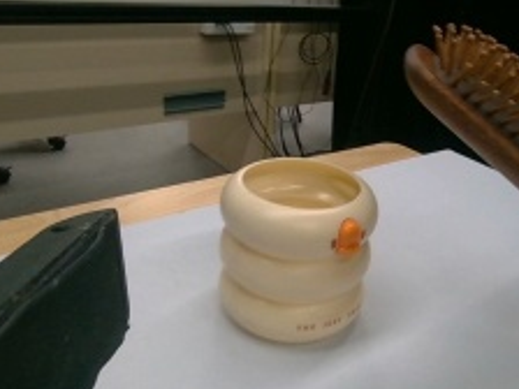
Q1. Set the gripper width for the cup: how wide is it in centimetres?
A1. 9.6

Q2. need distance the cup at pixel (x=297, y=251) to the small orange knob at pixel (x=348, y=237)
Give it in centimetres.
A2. 3.1

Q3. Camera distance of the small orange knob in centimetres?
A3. 29.6

